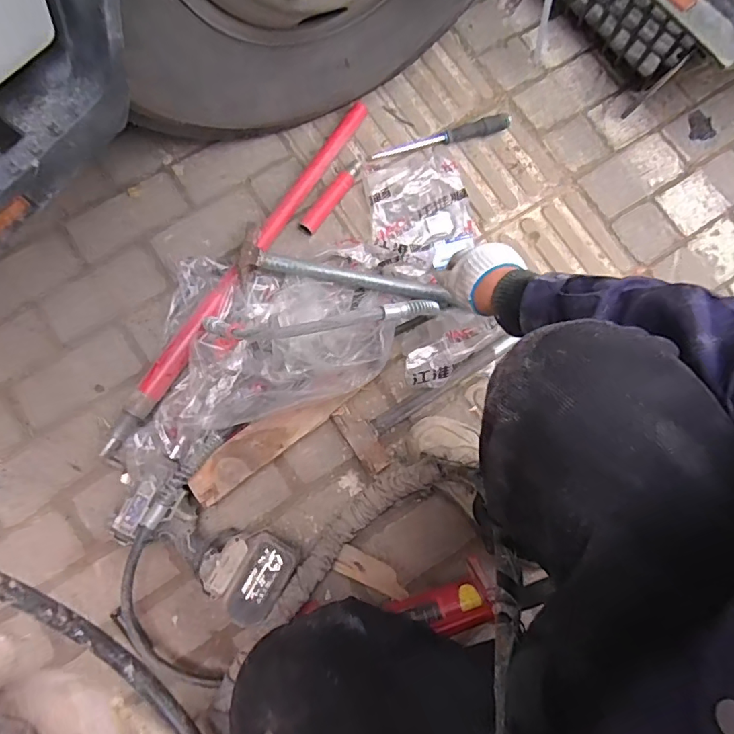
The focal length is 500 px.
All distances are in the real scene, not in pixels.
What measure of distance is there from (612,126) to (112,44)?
87.0cm

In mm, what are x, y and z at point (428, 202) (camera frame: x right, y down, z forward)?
(105, -279, 843)

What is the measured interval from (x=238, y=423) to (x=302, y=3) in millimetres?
560

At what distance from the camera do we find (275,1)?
0.60 meters

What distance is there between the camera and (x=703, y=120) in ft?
2.99

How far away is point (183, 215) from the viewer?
2.764 ft

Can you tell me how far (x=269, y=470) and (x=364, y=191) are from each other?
488 mm

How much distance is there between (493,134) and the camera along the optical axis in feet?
2.92

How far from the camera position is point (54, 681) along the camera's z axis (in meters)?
0.16

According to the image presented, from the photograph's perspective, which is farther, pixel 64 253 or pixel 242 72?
pixel 64 253

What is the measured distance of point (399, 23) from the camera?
765 mm

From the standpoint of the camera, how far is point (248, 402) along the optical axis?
73.6 cm

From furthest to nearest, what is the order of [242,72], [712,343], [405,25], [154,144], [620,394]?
[154,144] → [405,25] → [242,72] → [712,343] → [620,394]

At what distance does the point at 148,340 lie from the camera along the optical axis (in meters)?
0.79

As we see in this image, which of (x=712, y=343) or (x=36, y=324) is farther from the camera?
(x=36, y=324)

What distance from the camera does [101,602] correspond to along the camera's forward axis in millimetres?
711

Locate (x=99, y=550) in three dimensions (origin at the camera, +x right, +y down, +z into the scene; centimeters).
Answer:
(-39.7, 27.3, 73.7)

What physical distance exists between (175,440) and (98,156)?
51.6 cm

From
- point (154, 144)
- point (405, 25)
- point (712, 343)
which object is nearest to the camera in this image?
point (712, 343)

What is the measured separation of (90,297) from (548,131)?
2.781 ft

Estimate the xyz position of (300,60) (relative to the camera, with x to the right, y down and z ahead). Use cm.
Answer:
(-9.7, -44.9, 72.8)

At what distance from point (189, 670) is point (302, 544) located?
231 mm

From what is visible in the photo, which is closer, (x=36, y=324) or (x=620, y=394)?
(x=620, y=394)
